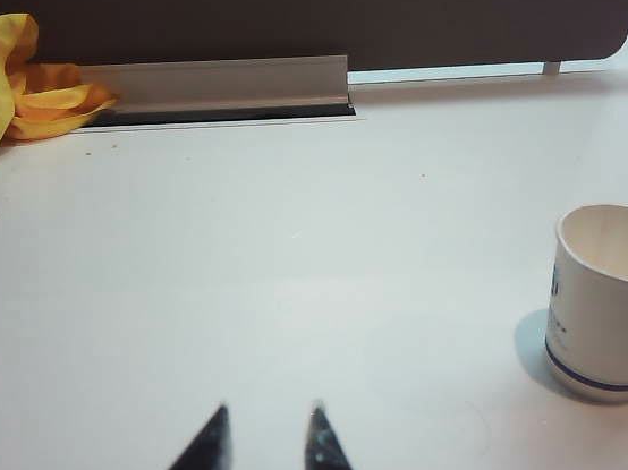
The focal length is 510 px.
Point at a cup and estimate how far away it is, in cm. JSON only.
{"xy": [609, 335], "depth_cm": 24.5}
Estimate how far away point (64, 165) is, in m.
0.558
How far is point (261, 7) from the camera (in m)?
0.703
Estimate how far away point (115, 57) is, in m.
0.723
